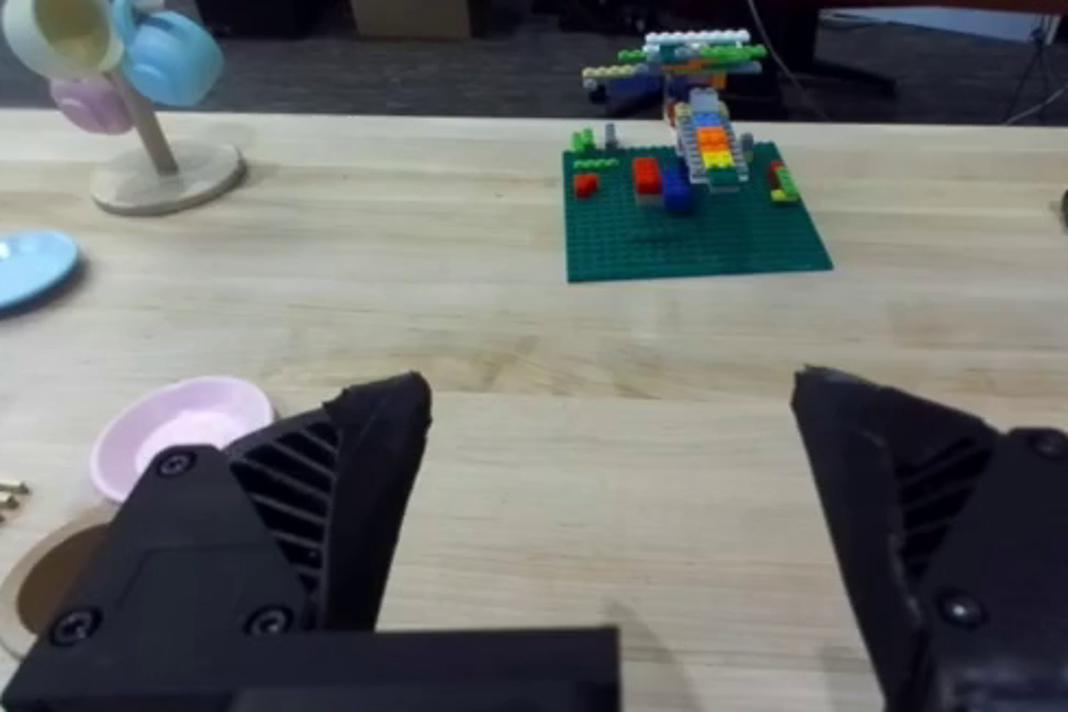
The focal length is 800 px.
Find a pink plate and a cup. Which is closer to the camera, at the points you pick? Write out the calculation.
Pink plate: pixel (206, 409), depth ≈ 39.4 cm
Cup: pixel (171, 46), depth ≈ 49.4 cm
Comparison: 39.4 < 49.4
Closer to the camera: pink plate
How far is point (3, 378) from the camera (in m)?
0.420
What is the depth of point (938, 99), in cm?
255.2
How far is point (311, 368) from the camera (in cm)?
42.2
